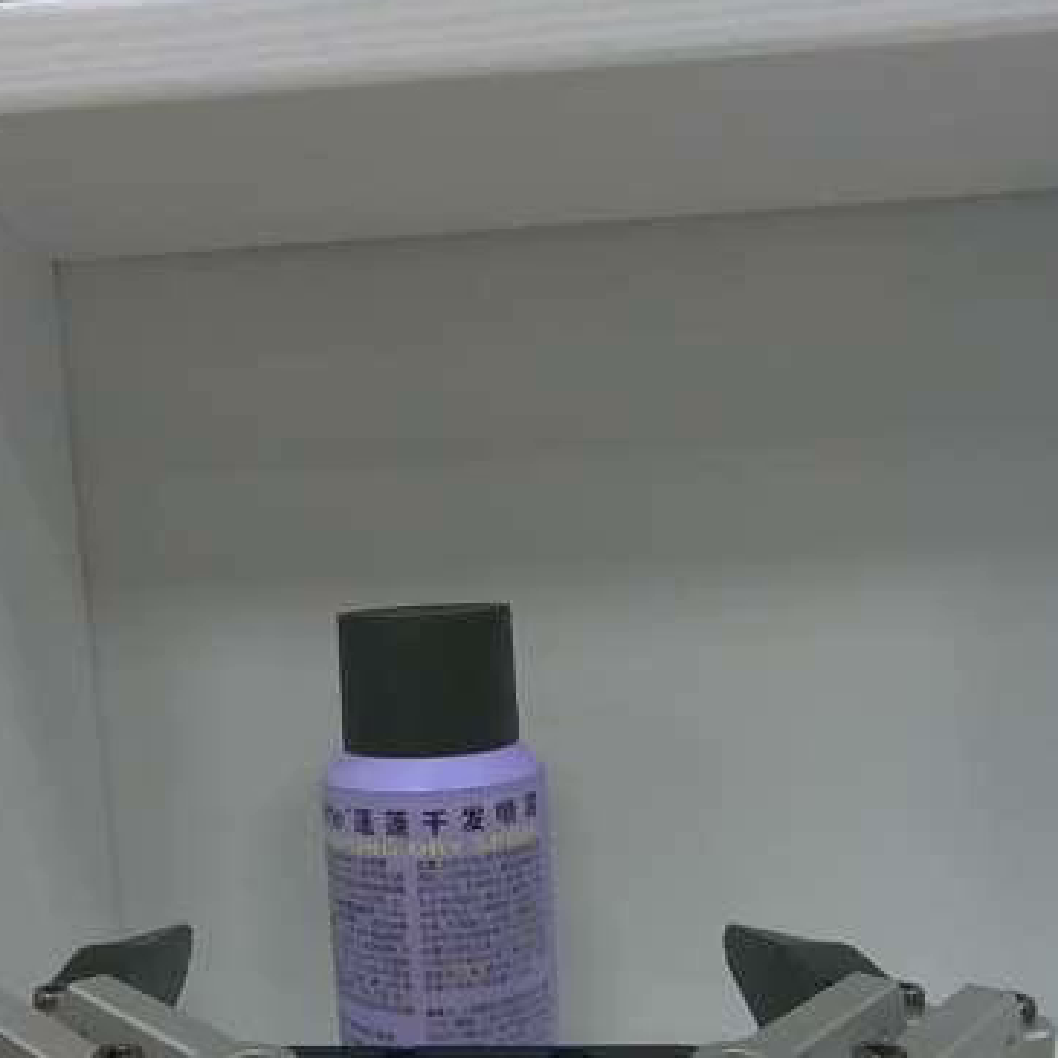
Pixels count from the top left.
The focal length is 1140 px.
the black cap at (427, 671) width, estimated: 3 cm.
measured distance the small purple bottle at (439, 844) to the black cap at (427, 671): 3 cm.
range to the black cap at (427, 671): 21 cm.
